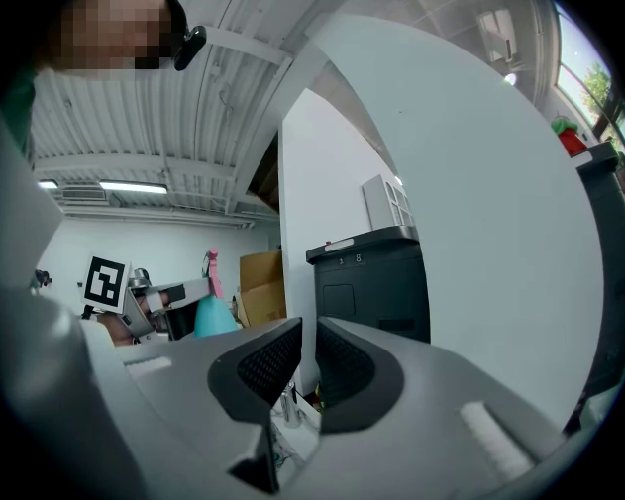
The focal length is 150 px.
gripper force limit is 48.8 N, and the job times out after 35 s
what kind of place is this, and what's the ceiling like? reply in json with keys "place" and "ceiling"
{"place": "indoor workshop or warehouse-like room", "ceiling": "white, corrugated, with beams"}
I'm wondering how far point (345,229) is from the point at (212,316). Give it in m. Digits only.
1.19
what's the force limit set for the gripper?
48.8 N
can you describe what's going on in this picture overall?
it's a wide fisheye view from a gripper, with its two dark, textured fingertips at the bottom centre. behind it are a large white panel, a dark grey storage bin, some cardboard and another device with a black and white square marker on it. part of a person with a blurred-out face shows at the top left.
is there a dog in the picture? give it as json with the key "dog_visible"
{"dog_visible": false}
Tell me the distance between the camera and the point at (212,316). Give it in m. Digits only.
0.18
